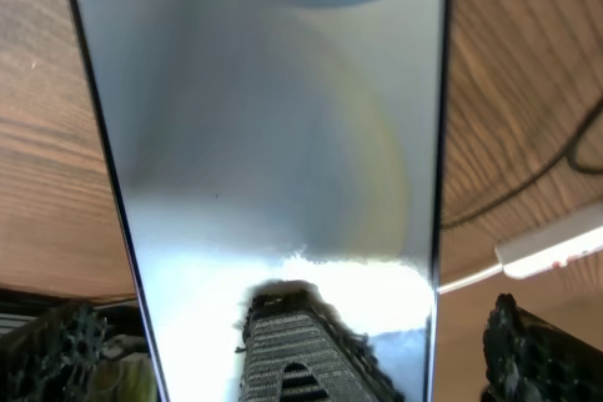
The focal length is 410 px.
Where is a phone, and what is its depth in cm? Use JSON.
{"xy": [266, 56], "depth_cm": 7.9}
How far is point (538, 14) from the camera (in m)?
0.181
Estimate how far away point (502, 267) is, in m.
0.413
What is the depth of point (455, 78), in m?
0.206
